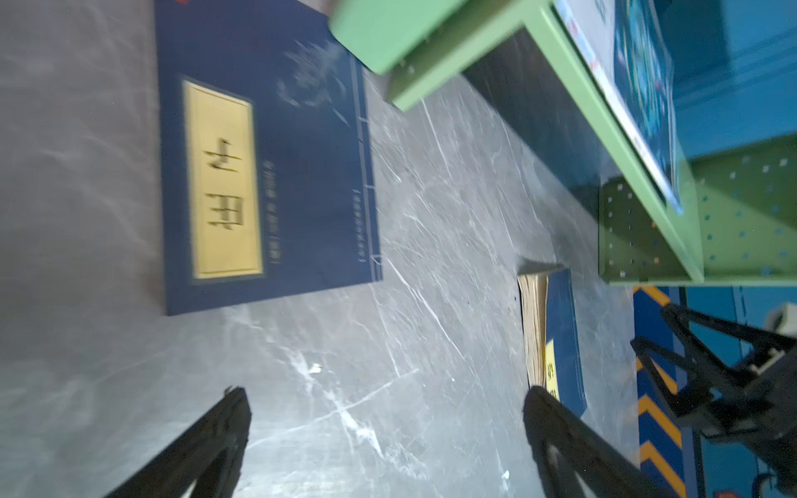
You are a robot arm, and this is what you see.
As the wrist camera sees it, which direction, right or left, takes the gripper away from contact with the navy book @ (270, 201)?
right
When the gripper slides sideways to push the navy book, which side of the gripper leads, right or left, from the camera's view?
left
